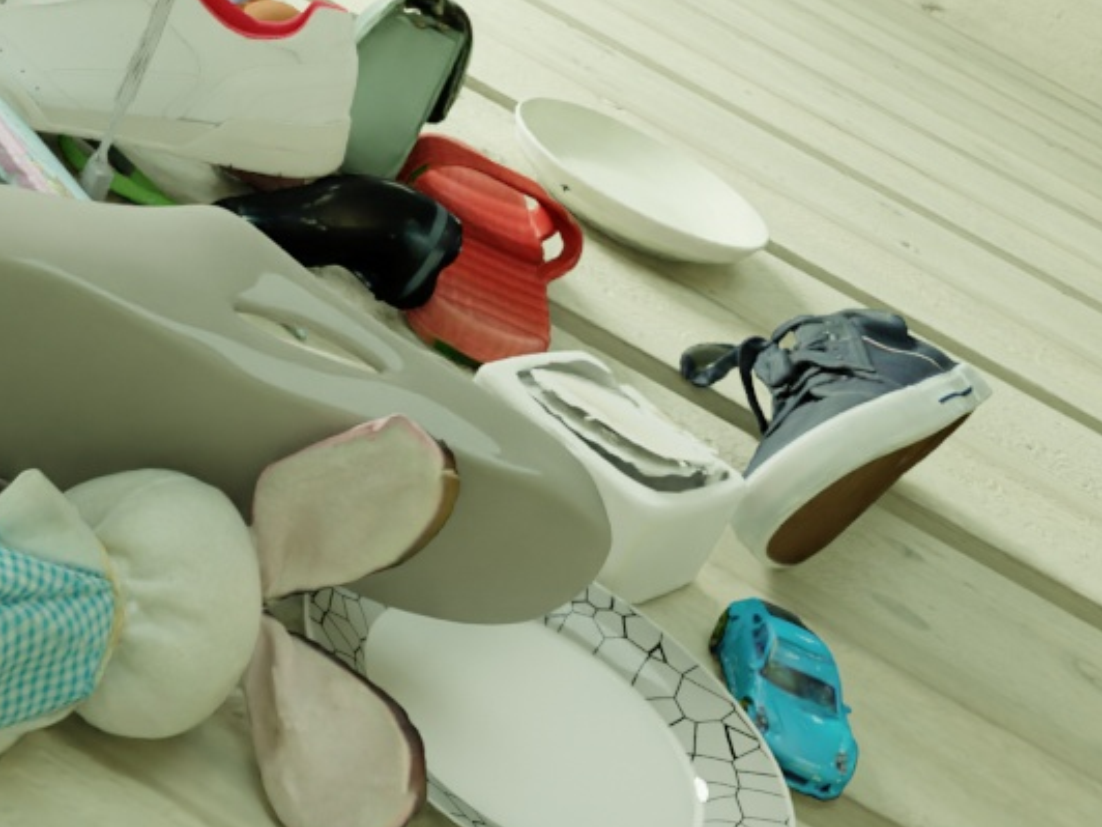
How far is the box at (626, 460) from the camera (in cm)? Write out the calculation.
Opposite edges: (544, 351), (686, 585)
Actual span parallel to the image plane ≈ 11.5 cm
Span in the image = sqrt((686 - 544)^2 + (585 - 351)^2) = 274 px
Focal length ≈ 1900 px
Depth = focal length * actual span / span in the image = 1900 * 11.5 / 274 = 79.7 cm
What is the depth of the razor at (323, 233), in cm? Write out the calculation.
Opposite edges: (221, 199), (431, 297)
Actual span parallel to the image plane ≈ 10.8 cm
Span in the image = sqrt((431 - 221)^2 + (297 - 199)^2) = 232 px
Depth = focal length * actual span / span in the image = 1900 * 10.8 / 232 = 88.4 cm
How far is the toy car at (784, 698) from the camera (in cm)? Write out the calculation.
Opposite edges: (735, 601), (848, 784)
Actual span parallel to the image plane ≈ 8.4 cm
Span in the image = sqrt((848 - 735)^2 + (784 - 601)^2) = 215 px
Depth = focal length * actual span / span in the image = 1900 * 8.4 / 215 = 74.2 cm
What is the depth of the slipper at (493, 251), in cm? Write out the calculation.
Opposite edges: (481, 152), (481, 365)
Actual span parallel to the image plane ≈ 11.4 cm
Span in the image = 365 - 152 = 213 px
Depth = focal length * actual span / span in the image = 1900 * 11.4 / 213 = 101.7 cm
